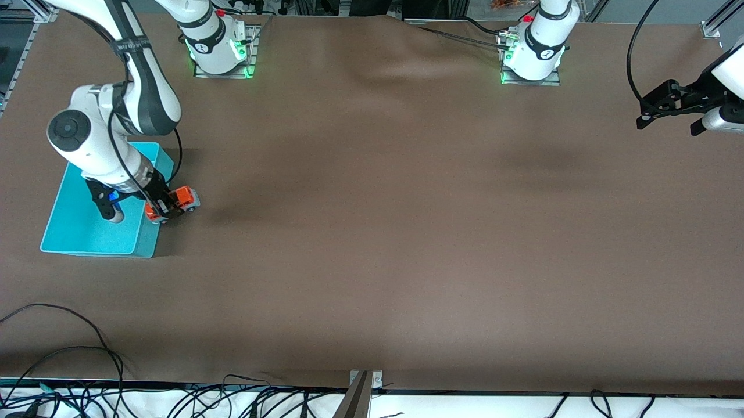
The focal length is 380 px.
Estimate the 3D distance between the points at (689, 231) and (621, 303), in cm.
31.2
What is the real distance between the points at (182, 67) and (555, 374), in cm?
144.4
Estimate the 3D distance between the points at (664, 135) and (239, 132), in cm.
133.0
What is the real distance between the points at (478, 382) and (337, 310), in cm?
40.1
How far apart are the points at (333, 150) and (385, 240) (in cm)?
32.5
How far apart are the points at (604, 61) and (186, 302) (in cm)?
150.6
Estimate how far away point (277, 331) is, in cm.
99.4
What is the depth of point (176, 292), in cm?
103.0
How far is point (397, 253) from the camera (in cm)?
106.4
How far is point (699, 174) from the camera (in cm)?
114.7
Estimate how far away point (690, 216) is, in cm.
110.2
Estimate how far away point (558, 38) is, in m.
1.093
